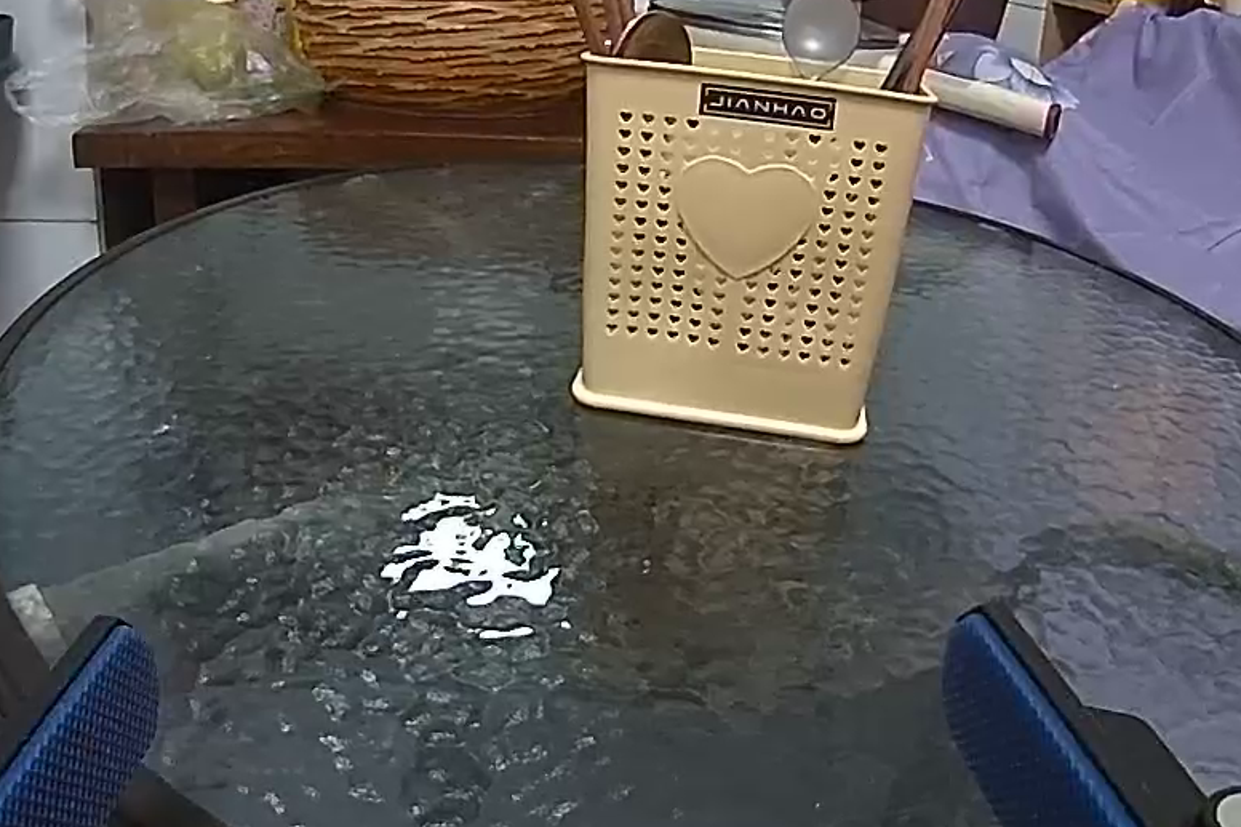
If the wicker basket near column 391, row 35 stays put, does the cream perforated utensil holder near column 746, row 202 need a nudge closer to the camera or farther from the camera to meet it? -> farther
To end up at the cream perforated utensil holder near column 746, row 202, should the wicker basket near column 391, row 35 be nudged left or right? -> right
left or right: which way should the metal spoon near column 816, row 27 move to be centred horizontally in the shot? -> left
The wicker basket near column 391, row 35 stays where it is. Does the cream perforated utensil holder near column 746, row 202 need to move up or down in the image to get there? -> up
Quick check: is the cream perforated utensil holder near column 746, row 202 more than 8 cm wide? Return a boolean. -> true
